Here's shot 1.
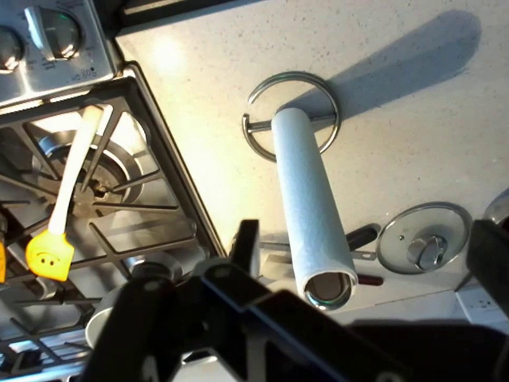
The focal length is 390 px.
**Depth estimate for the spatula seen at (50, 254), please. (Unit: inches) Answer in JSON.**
{"estimate_in": 23.9}

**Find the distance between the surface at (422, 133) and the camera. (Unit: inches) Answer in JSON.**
{"estimate_in": 21.8}

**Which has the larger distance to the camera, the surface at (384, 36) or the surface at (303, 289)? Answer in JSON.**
{"estimate": "surface at (384, 36)"}

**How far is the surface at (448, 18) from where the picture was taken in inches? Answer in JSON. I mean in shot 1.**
{"estimate_in": 17.9}

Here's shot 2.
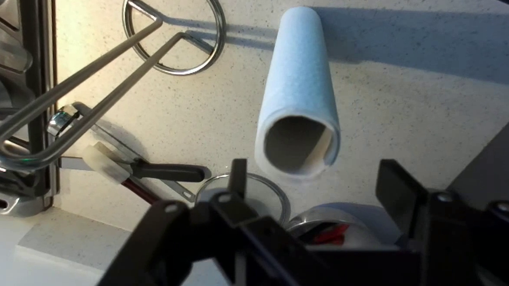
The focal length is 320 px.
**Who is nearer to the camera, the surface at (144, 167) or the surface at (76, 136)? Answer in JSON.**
{"estimate": "surface at (76, 136)"}

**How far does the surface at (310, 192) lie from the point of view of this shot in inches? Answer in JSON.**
{"estimate_in": 22.6}

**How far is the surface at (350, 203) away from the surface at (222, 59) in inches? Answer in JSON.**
{"estimate_in": 13.4}

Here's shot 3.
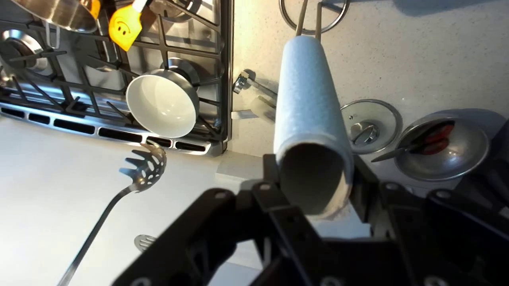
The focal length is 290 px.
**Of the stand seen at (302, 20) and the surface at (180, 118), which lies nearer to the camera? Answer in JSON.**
{"estimate": "stand seen at (302, 20)"}

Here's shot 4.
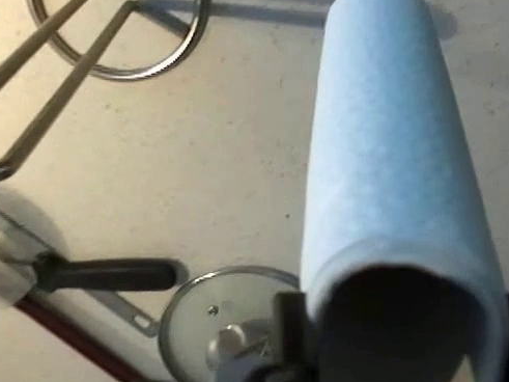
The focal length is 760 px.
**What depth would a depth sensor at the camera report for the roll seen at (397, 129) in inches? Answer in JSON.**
{"estimate_in": 7.5}

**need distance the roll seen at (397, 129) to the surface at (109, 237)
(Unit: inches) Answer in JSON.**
{"estimate_in": 20.9}

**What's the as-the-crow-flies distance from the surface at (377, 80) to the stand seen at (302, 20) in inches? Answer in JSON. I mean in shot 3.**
{"estimate_in": 9.0}

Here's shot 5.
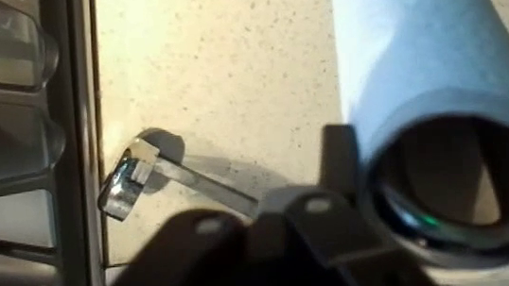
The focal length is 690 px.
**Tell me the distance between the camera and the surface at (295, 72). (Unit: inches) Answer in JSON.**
{"estimate_in": 18.0}

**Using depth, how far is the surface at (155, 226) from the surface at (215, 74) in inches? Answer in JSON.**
{"estimate_in": 5.6}

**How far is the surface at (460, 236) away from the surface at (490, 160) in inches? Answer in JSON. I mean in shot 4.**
{"estimate_in": 19.9}

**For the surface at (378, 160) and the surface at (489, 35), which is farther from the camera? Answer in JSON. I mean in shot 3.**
{"estimate": "surface at (378, 160)"}

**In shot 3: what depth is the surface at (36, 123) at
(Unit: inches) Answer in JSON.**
{"estimate_in": 34.6}

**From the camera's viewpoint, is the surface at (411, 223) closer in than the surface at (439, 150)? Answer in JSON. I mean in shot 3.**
{"estimate": true}

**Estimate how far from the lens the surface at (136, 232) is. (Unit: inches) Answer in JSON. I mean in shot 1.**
{"estimate_in": 27.2}

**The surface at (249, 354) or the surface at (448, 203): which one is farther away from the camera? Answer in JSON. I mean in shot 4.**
{"estimate": "surface at (249, 354)"}

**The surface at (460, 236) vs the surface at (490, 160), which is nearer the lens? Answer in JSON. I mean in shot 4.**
{"estimate": "surface at (460, 236)"}

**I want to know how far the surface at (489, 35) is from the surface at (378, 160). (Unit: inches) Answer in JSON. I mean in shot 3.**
{"estimate_in": 13.7}

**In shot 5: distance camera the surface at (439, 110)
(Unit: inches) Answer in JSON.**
{"estimate_in": 5.4}

